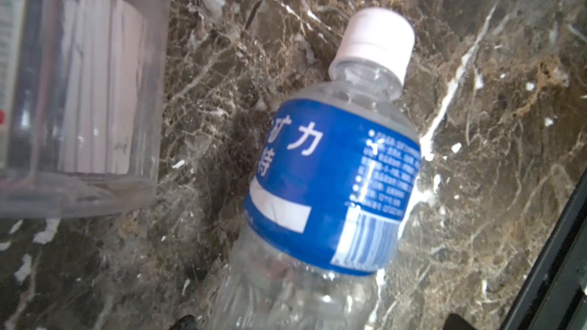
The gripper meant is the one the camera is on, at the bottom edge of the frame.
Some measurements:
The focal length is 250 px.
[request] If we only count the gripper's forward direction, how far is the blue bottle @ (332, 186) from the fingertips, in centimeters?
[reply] 0.8 centimeters
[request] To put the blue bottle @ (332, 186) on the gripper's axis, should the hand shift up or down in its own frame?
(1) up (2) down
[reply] 1
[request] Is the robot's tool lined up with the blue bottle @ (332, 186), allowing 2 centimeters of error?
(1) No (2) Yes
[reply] 1
